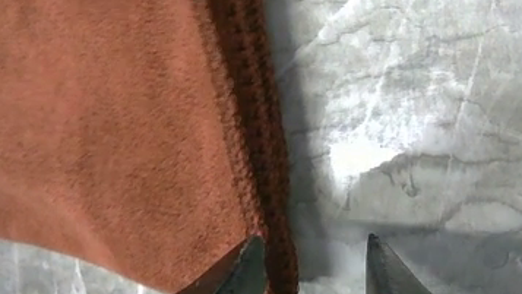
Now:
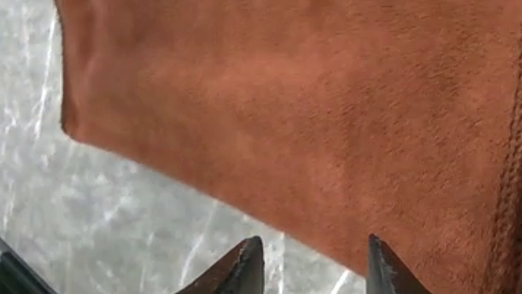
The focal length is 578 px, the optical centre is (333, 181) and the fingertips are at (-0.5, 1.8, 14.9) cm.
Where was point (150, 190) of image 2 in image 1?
out of view
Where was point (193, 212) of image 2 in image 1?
[2, 274]
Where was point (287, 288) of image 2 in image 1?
out of view
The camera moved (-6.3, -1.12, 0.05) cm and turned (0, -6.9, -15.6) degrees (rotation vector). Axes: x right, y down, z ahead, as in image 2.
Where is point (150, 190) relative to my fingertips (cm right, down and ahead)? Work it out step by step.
In image 1: out of view, so can't triangulate
Depth by eye ≈ 33.0 cm
Right of the camera = (x − centre x) × depth / focal length = (150 − 333) × 33.0 / 578 = -10.4 cm
Down from the camera = (y − centre y) × depth / focal length = (190 − 181) × 33.0 / 578 = 0.5 cm
Offset = (right, down, depth) − fingertips = (-10.4, 0.5, 33.0) − (-0.5, 1.8, 14.9) = (-9.9, -1.3, 18.1) cm
Between the fingers? no
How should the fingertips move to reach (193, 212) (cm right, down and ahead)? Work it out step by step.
In image 1: (2, 274)
Lens distortion: small
With the camera's turn undone = (2, 274) rotated by (0, 6.9, 15.6) degrees = (76, 191)
Disparity in x = 76 − 193 = -117 px
Pixels from centre = 76 − 333 = -257 px
Depth = (focal length × move right − pixels from centre × move ahead) / disparity = (578 × (-6.3) − (-257) × 0.05) / (-117) = (-3641.4 − (-12.85)) / (-117) = -3628.55 / (-117) = 31.0 cm
Right of the camera = (x − centre x) × depth / focal length = (193 − 333) × 31.0 / 578 = -7.5 cm
Down from the camera = (y − centre y) × depth / focal length = (212 − 181) × 31.0 / 578 = 1.7 cm
Offset = (right, down, depth) − fingertips = (-7.5, 1.7, 31.0) − (-0.5, 1.8, 14.9) = (-7.0, -0.1, 16.1) cm
Between the fingers? no
